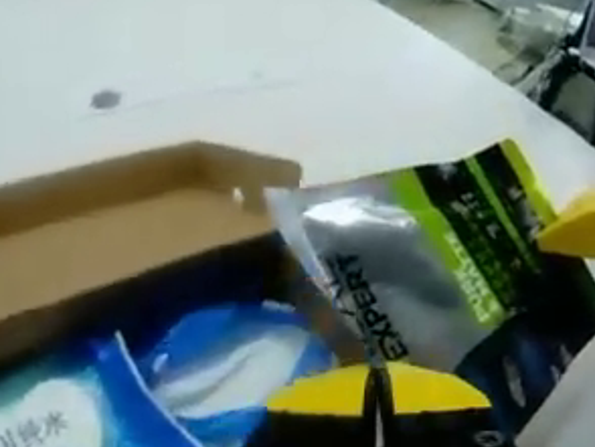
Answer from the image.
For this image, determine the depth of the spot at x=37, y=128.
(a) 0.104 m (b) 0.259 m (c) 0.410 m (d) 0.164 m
(c)
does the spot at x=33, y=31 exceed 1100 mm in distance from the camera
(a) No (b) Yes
(a)
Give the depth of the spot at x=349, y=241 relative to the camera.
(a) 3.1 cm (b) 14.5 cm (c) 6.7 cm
(b)
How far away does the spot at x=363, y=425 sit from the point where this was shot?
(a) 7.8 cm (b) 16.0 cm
(a)
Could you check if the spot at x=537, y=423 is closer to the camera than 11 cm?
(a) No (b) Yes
(a)
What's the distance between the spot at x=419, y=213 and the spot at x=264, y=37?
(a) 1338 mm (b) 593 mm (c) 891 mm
(b)
